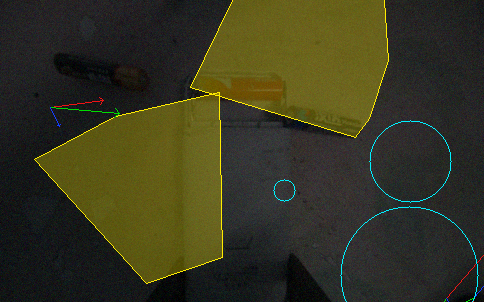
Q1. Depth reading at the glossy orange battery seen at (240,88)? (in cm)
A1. The scene depth at the glossy orange battery seen at (240,88) is 9.1 cm.

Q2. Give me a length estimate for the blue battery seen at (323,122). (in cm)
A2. The object referred to as the blue battery seen at (323,122) is roughly 4.3 cm long.

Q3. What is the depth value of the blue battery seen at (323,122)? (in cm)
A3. The distance between the lens and the blue battery seen at (323,122) is 9.0 cm.

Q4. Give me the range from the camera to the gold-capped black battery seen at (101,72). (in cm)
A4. The distance from the camera to the gold-capped black battery seen at (101,72) is 8.6 cm.

